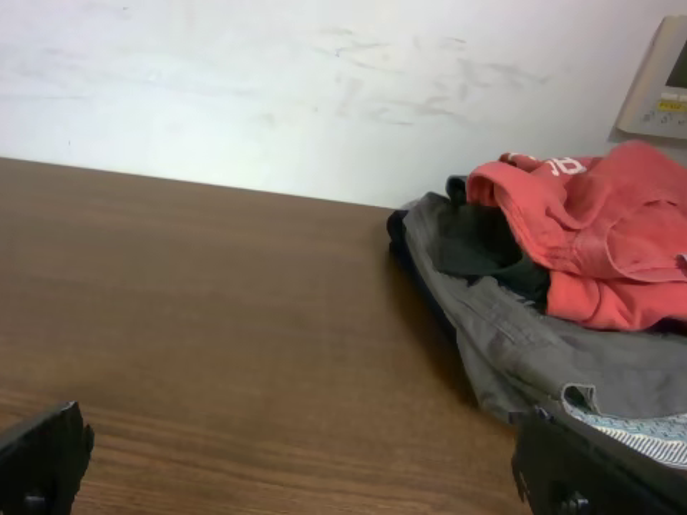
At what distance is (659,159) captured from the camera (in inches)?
17.64

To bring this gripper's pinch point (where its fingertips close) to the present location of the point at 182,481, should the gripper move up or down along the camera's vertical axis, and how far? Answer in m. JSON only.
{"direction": "down", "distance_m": 0.093}

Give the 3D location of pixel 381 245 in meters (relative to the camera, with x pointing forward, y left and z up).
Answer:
(0.540, -0.042, 0.014)

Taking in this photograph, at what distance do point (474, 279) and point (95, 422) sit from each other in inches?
11.44

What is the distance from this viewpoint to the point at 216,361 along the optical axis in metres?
0.341

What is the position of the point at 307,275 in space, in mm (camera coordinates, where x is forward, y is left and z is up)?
(462, 37, -18)

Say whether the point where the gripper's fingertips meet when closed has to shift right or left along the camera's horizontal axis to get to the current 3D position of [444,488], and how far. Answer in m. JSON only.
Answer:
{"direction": "right", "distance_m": 0.069}

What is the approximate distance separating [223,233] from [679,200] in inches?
16.75

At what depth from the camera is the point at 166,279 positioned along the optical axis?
1.374 feet

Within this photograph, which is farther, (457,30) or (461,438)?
(457,30)

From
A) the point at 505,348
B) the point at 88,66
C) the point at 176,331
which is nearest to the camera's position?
the point at 505,348

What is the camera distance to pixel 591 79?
0.549m

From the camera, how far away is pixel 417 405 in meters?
0.336

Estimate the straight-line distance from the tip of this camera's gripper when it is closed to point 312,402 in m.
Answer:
0.238

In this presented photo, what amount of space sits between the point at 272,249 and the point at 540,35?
376 mm

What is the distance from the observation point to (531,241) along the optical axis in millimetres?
365

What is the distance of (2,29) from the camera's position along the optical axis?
0.517m

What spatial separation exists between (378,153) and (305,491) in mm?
431

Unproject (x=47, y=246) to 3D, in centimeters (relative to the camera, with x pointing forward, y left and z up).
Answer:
(43.3, 29.2, 1.1)

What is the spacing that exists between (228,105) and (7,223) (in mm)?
282

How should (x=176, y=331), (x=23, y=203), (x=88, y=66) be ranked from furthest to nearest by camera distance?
(x=88, y=66) > (x=23, y=203) > (x=176, y=331)

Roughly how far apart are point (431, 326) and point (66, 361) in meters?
0.295

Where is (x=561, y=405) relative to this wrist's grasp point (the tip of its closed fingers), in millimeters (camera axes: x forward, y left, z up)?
(184, -134, -51)

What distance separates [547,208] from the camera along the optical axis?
1.234 feet

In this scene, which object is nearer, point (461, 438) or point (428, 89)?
point (461, 438)

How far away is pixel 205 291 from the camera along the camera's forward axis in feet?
1.355

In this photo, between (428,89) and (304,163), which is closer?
(428,89)
